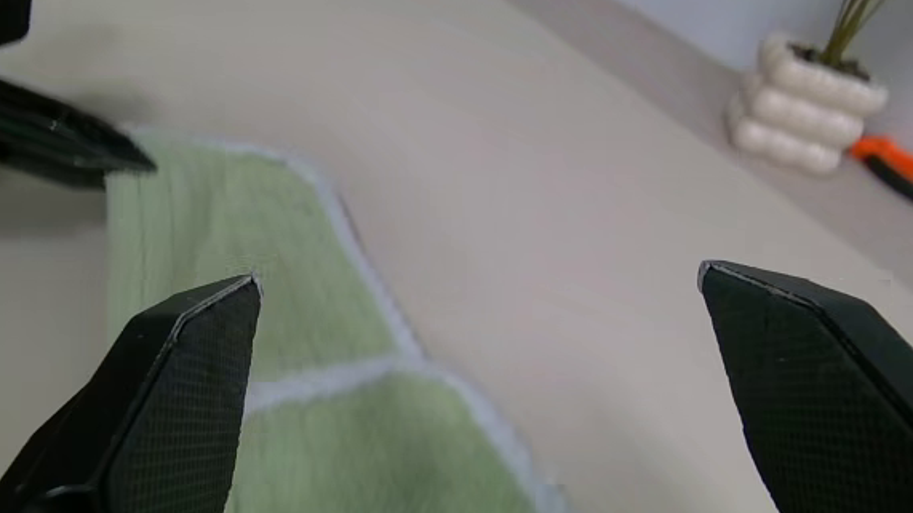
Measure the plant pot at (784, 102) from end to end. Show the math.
Physical size ≈ 9.6 cm
Edges: (742, 81), (856, 139)
Size in pixels = √((856 − 742)² + (139 − 81)²) = 128 px
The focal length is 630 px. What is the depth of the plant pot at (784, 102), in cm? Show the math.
Depth = focal length × physical size ÷ size in pixels = 630 × 9.6 ÷ 128 = 47.2 cm
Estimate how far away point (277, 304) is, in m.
0.259
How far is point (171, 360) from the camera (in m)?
0.069
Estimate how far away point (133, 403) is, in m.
0.062
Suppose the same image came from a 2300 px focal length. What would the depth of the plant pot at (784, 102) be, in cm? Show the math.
Depth = focal length × physical size ÷ size in pixels = 2300 × 9.6 ÷ 128 = 172.5 cm
